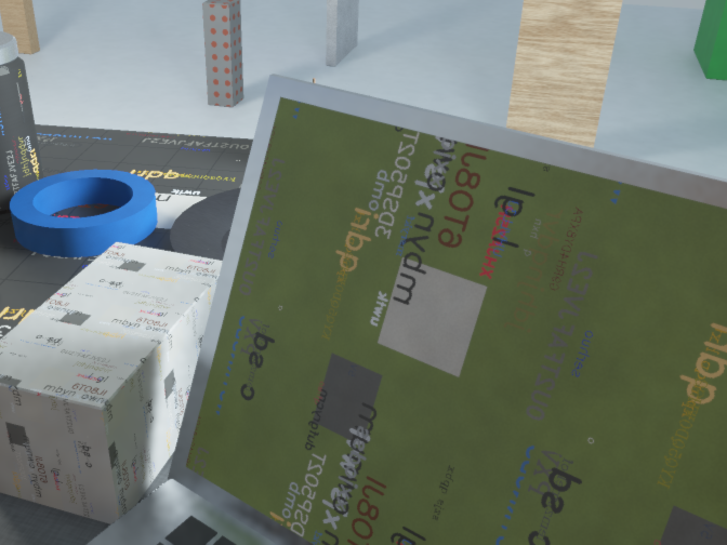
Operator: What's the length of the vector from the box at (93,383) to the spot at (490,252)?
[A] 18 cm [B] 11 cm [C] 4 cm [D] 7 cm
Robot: A
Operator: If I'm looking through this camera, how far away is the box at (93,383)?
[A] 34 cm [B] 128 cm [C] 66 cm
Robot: A
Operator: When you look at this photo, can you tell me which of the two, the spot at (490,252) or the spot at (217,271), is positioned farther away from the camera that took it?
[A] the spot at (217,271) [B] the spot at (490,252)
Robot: A
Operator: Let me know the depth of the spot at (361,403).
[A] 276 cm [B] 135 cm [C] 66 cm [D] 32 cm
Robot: D
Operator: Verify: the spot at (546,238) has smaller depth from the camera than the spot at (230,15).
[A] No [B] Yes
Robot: B
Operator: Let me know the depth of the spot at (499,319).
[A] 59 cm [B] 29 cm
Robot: B
